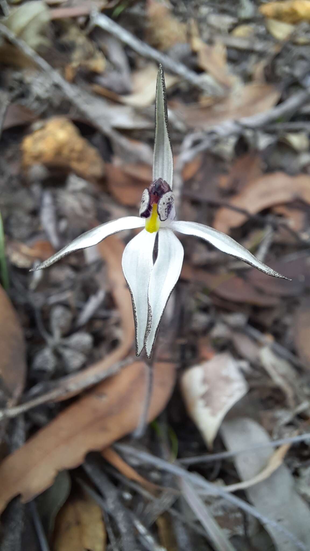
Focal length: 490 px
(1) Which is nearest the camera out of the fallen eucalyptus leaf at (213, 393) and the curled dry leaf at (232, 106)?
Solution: The fallen eucalyptus leaf.
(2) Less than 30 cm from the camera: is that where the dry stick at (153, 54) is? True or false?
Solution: True.
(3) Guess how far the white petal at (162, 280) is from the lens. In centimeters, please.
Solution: 8.2 cm.
